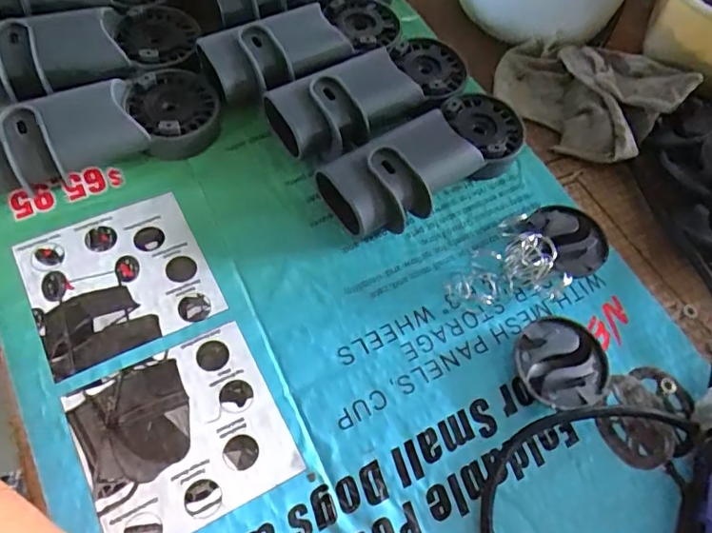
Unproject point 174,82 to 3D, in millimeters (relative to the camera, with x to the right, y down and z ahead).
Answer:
(-134, -136, 396)

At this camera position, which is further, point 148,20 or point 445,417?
point 148,20

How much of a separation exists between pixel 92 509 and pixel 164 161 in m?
0.228

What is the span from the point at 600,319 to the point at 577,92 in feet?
0.637

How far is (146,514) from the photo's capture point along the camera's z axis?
11.00 inches

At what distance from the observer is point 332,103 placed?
0.377 meters

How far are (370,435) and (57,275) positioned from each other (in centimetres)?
21.8

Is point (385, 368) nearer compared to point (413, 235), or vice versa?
point (385, 368)

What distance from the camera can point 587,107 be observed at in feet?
1.397

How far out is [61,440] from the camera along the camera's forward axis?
29.5 centimetres

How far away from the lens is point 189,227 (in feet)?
1.193

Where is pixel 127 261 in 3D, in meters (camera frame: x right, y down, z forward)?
(-0.148, -0.003, 0.347)

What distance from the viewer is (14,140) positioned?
0.337 metres

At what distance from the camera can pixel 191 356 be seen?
324 millimetres

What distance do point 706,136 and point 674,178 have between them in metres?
0.043

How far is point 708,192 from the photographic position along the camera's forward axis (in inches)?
15.51

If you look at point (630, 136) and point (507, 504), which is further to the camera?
point (630, 136)

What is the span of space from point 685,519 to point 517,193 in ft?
0.754

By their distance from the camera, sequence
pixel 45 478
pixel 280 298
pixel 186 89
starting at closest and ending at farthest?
pixel 45 478
pixel 280 298
pixel 186 89

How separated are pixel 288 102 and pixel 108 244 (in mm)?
155

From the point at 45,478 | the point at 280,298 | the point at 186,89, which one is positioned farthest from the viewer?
the point at 186,89

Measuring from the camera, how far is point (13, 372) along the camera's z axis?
0.307 metres

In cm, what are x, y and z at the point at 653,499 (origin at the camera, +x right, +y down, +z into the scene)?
(17.1, 13.4, 30.9)
